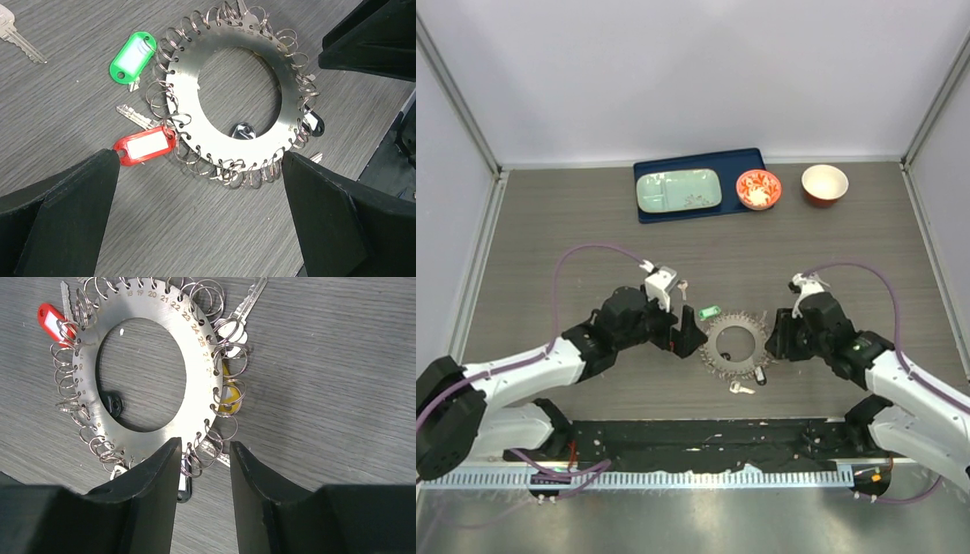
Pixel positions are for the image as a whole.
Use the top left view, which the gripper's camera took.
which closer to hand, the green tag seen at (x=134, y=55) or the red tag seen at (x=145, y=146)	the red tag
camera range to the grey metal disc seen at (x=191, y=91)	24cm
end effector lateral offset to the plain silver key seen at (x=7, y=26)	left by 13cm
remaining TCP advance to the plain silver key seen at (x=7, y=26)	9cm
